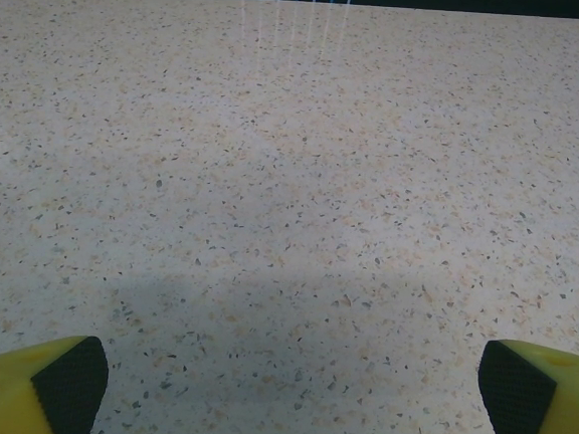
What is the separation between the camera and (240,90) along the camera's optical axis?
28.3 centimetres

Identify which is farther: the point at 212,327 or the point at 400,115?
the point at 400,115

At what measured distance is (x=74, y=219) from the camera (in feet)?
0.662

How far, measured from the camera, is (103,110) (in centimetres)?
25.8

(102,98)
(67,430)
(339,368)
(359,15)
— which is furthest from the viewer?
(359,15)

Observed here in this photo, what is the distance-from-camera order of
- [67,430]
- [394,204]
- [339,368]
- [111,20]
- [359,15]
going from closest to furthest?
[67,430] < [339,368] < [394,204] < [111,20] < [359,15]

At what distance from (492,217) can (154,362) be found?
0.195m

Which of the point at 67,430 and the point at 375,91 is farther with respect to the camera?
the point at 375,91

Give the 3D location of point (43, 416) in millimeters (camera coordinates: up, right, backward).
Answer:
(-37, -45, -71)

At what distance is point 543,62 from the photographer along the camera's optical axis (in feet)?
1.146

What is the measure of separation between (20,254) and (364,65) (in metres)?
0.273

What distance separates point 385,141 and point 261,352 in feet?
0.533

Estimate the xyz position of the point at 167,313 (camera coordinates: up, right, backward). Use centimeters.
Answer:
(-4.3, -5.5, -17.4)

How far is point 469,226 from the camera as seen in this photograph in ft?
0.726

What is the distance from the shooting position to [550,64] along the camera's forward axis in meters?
0.348

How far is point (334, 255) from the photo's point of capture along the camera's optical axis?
202mm

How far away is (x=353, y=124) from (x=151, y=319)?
181 millimetres

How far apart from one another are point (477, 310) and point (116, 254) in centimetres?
17.8

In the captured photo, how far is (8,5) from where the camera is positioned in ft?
1.095

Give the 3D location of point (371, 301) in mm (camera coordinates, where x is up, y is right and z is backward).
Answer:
(-41, 39, -187)

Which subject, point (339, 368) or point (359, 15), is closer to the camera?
point (339, 368)

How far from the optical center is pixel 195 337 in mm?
169

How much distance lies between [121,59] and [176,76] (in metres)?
0.049
